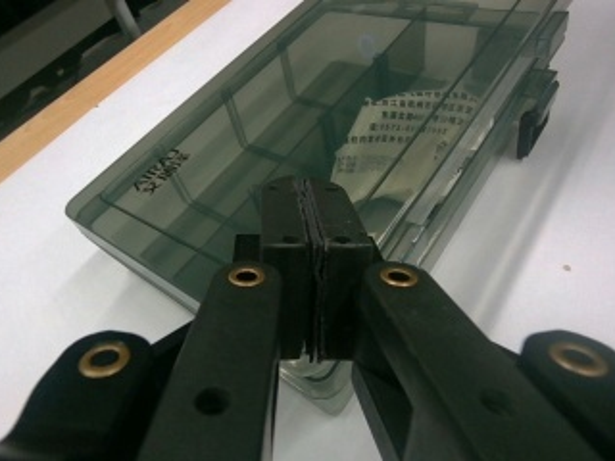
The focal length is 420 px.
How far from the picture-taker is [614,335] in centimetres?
14.8

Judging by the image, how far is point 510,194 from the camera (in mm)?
192

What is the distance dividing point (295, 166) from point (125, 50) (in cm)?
33.0

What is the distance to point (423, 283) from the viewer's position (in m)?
0.079

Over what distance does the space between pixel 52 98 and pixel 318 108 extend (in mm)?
1908

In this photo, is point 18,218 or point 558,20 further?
point 18,218

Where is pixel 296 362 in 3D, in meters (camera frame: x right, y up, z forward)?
(-0.003, -0.032, 0.101)

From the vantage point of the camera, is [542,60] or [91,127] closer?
[542,60]

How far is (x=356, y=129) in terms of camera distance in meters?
0.180

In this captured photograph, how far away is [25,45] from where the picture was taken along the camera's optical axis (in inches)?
53.38

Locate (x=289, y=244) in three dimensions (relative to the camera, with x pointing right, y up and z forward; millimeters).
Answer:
(-4, -3, 87)

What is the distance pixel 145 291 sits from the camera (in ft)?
0.635

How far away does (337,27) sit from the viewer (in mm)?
253

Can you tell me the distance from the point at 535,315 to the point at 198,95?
178mm

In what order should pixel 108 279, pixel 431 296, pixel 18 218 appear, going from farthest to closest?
pixel 18 218 > pixel 108 279 > pixel 431 296

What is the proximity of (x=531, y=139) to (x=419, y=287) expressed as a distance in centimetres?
15.0

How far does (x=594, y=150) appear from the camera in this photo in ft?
0.653
